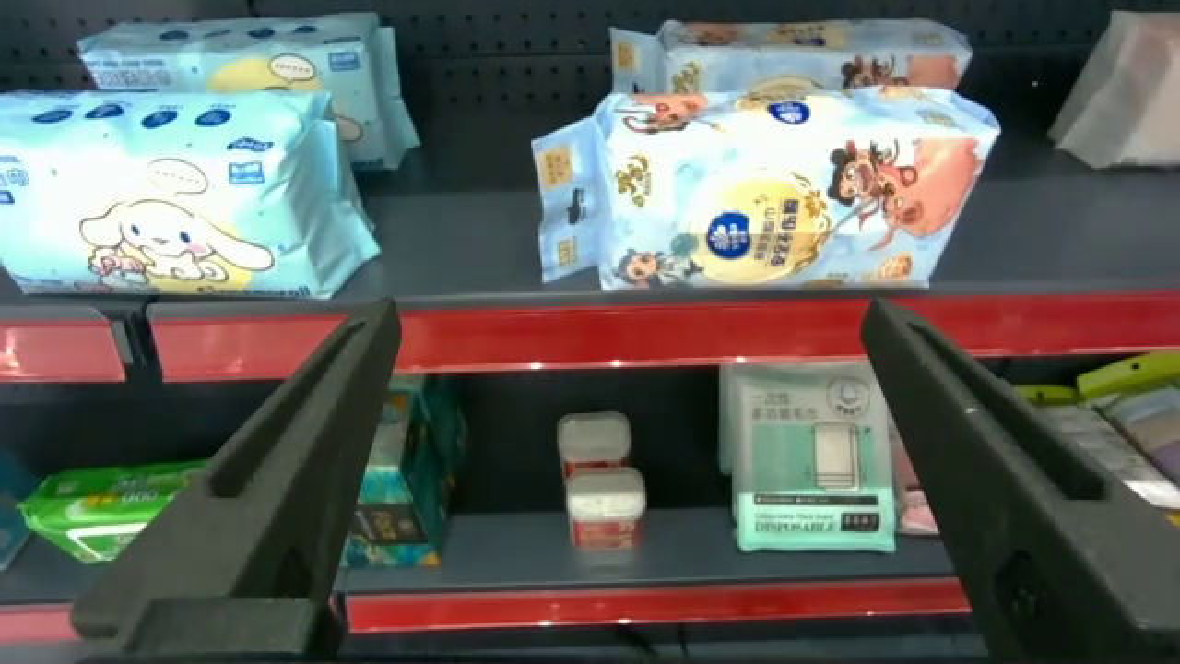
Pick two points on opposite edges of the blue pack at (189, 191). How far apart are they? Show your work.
Physical size ~ 12.2 cm
Edge pixels: (189, 93), (189, 294)
Apparent size = 294 - 93 = 201 px
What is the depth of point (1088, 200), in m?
0.439
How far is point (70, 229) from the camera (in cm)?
34.3
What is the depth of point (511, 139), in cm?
53.4
